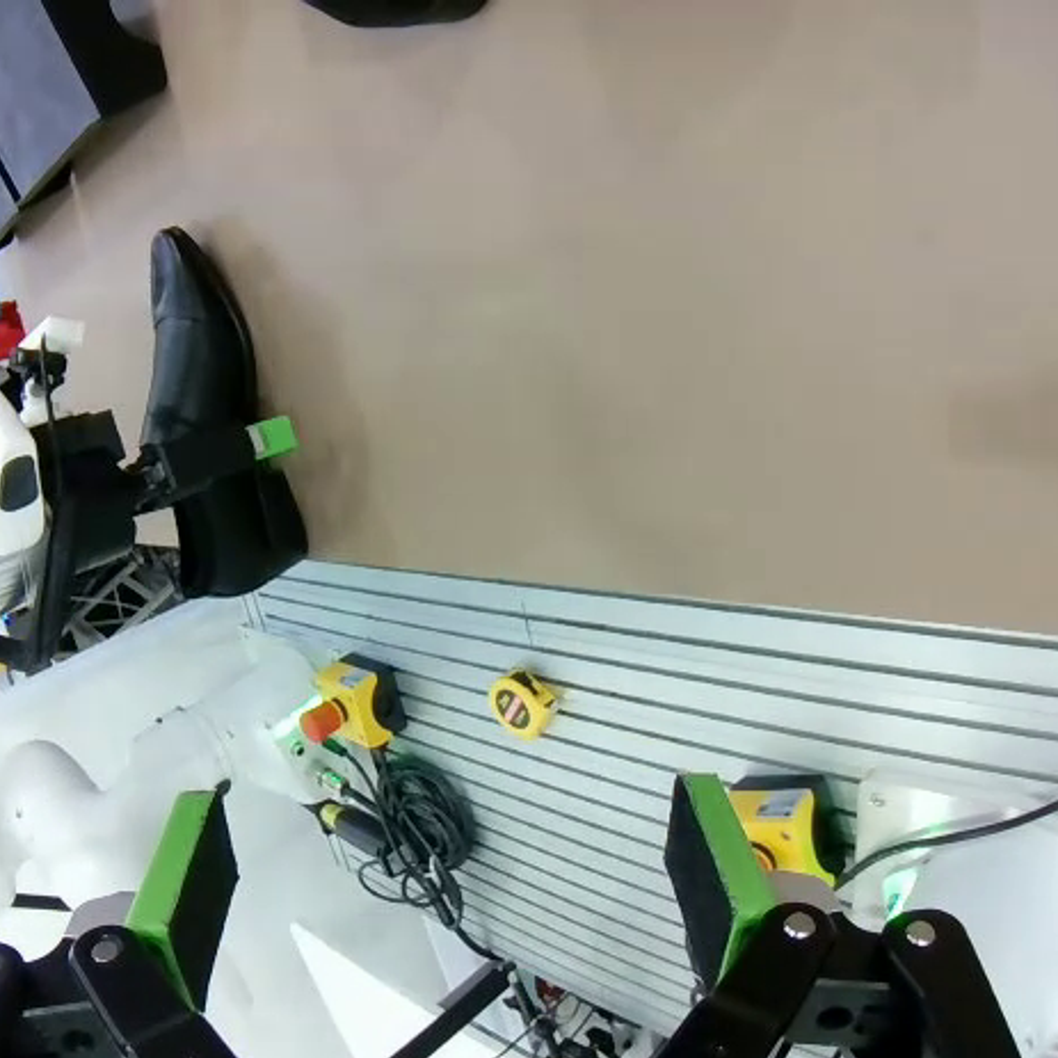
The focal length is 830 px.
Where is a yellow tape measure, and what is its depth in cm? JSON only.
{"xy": [519, 698], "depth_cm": 70.7}
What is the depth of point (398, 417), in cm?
48.9
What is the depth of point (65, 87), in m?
0.495
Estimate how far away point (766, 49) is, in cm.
25.1
